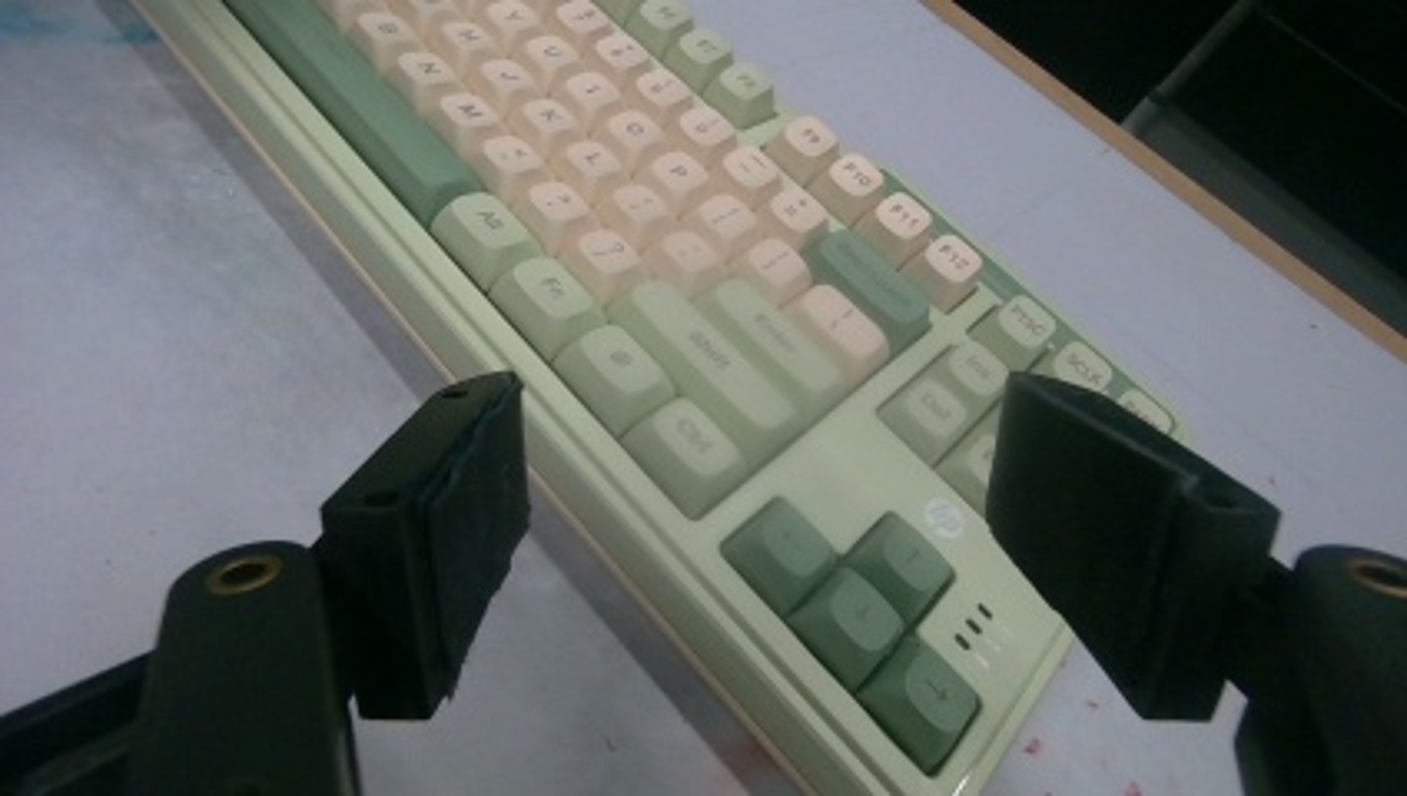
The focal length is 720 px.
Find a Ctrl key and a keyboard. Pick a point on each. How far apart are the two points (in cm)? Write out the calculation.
Ctrl key: at (681, 449), depth ~ 14.9 cm
Keyboard: at (622, 233), depth ~ 18.3 cm
Offset in the image plane ~ 5.5 cm
Depth offset = 18.3 - 14.9 = 3.4 cm
Straight-line distance = sqrt(offset in the image plane**2 + depth offset**2) = sqrt(5.5**2 + 3.4**2) = 6.5 cm
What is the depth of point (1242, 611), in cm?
6.7
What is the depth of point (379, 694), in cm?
7.0
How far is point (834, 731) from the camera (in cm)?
13.3
